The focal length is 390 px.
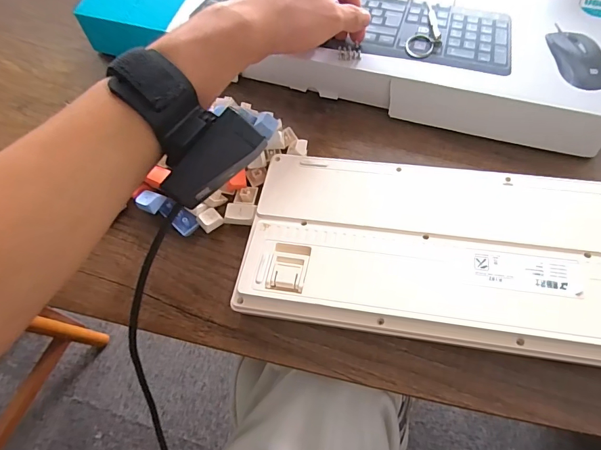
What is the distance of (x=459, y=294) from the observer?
0.264 metres

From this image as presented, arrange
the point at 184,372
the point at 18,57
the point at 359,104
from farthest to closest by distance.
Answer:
1. the point at 184,372
2. the point at 18,57
3. the point at 359,104

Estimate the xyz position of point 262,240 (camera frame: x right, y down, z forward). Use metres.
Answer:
(-0.027, 0.012, 0.308)

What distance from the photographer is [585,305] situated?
243mm

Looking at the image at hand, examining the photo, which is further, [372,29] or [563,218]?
[372,29]

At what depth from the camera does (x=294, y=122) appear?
1.251 ft

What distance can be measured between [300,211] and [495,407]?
0.199 metres

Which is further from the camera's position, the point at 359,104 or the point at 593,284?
the point at 359,104

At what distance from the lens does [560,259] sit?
260 millimetres

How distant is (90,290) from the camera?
34.4 centimetres

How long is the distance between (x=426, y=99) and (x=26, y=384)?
1047 millimetres

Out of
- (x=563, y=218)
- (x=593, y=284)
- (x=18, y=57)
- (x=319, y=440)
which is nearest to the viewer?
(x=593, y=284)

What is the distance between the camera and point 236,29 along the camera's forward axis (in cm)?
25.3

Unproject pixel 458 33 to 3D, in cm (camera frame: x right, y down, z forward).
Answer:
(14.4, -17.4, 33.8)

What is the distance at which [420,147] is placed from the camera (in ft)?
1.150

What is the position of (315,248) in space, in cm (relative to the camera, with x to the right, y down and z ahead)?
(1.3, 1.7, 29.6)

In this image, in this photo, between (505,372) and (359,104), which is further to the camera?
(359,104)

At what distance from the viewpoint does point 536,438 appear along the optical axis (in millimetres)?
868

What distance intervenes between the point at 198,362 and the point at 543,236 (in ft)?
3.089

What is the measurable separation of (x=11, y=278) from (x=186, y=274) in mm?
139

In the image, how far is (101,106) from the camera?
22.8cm

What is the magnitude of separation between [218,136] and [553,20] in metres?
0.315

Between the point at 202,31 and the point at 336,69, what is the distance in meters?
0.148
